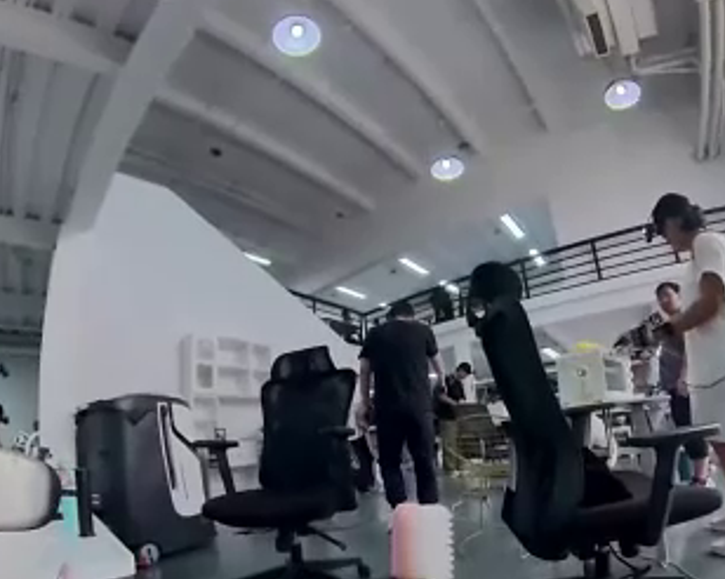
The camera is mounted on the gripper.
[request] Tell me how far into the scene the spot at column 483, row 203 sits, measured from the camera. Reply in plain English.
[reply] About 7.39 m.
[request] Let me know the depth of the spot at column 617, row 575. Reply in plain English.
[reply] The spot at column 617, row 575 sits about 0.68 m away.
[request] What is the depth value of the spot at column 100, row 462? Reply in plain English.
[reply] Approximately 1.89 m.
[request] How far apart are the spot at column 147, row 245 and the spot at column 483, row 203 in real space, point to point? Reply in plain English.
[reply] Just about 6.12 m.
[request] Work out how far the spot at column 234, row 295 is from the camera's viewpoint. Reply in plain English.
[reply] It's about 4.45 m away.
